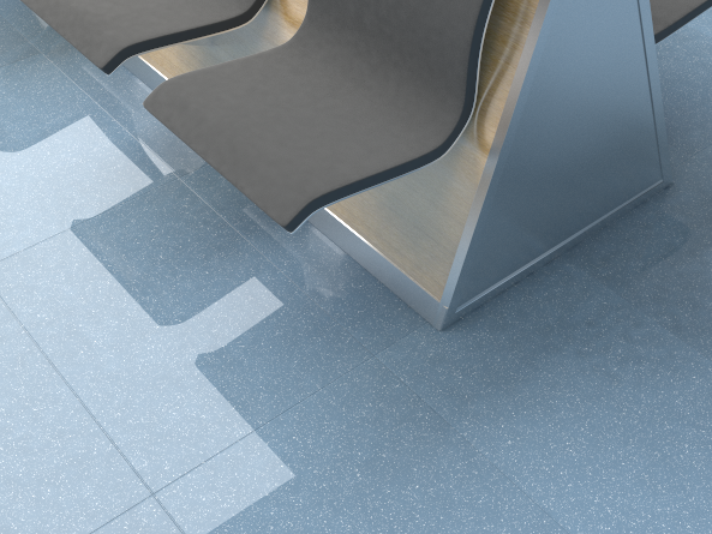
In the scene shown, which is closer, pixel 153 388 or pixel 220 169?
pixel 220 169

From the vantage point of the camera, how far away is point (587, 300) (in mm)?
2193

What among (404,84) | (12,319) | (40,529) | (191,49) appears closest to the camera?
(40,529)

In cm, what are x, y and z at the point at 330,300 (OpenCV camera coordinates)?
(-5, 7, 222)

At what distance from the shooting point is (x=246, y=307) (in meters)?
2.22

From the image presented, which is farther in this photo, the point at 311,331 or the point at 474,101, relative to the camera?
the point at 311,331

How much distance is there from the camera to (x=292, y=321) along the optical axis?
2185mm

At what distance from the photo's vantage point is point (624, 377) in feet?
6.69

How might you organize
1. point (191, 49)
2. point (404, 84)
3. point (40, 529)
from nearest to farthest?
point (40, 529), point (404, 84), point (191, 49)

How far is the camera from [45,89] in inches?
112

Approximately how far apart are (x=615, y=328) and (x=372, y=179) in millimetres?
617

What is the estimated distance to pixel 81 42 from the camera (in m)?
2.27

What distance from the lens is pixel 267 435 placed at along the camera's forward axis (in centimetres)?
198

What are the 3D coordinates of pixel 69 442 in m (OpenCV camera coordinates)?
(-0.52, 0.32, 1.99)

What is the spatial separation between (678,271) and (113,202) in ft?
4.20

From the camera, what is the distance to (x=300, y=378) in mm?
2072

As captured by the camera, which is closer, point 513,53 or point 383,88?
point 513,53

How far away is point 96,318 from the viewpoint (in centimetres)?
221

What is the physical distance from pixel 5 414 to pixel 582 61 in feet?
4.15

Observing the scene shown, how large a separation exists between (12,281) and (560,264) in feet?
3.82

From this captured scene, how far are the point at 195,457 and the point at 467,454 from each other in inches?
19.2

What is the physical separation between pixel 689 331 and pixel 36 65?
1.87 metres

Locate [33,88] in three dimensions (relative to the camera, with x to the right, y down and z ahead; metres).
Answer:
(-0.86, -0.48, 2.85)
